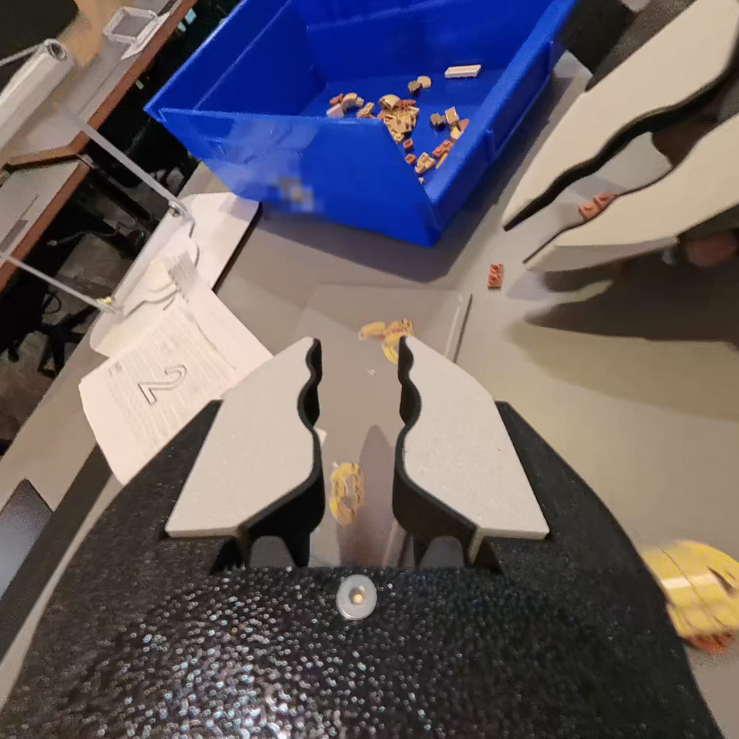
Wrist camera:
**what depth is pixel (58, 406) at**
361 mm

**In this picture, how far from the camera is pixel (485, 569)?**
63 mm

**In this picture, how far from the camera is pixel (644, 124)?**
132 mm

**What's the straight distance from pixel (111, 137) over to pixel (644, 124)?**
2199 mm

